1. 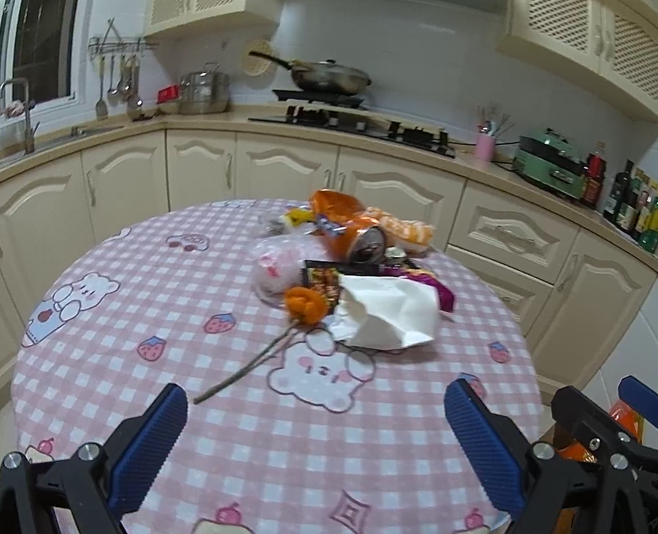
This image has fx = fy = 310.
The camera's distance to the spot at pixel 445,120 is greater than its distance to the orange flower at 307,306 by 98.8 centimetres.
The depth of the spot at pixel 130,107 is 137.6 centimetres.
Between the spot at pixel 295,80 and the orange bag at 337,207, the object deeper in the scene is the spot at pixel 295,80.
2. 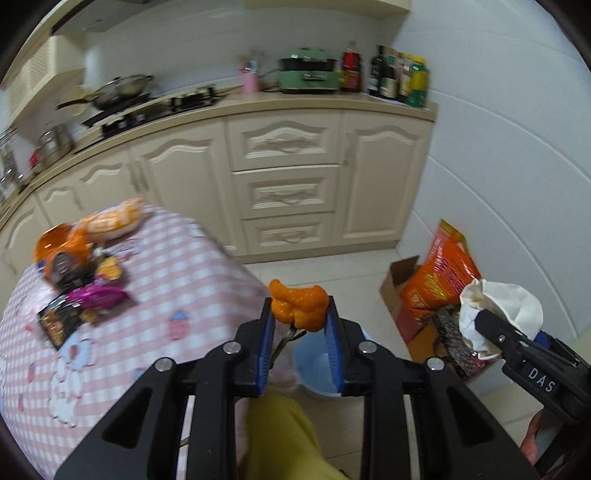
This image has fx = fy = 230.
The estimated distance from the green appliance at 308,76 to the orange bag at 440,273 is 89.1 centimetres.
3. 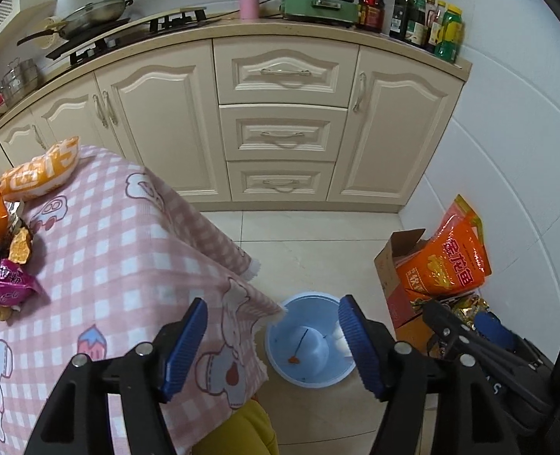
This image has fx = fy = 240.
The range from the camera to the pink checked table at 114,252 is 13.6 centimetres.
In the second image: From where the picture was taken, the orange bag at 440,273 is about 74.2 centimetres away.
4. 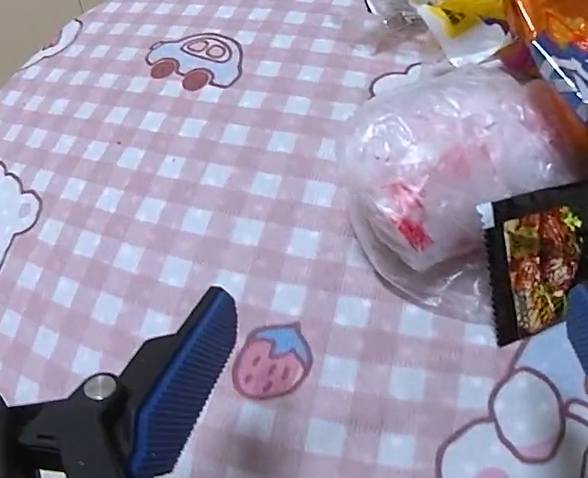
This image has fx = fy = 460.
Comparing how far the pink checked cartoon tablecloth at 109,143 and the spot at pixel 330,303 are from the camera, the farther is the pink checked cartoon tablecloth at 109,143.
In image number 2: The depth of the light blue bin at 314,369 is 77.5 centimetres.
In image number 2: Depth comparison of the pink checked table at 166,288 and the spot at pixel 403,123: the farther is the spot at pixel 403,123.
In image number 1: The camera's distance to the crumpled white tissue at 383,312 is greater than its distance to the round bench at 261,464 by 9.9 centimetres.
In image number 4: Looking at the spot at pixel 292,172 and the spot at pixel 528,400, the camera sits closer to the spot at pixel 528,400.
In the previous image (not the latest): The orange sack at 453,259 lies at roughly 62.8 centimetres from the camera.
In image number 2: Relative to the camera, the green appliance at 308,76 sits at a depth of 66.5 centimetres.
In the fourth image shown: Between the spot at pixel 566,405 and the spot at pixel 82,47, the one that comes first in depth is the spot at pixel 566,405.
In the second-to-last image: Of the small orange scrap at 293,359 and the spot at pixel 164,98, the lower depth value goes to the spot at pixel 164,98.
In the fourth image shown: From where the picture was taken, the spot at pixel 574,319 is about 10.2 centimetres away.
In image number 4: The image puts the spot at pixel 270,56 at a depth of 24.3 centimetres.
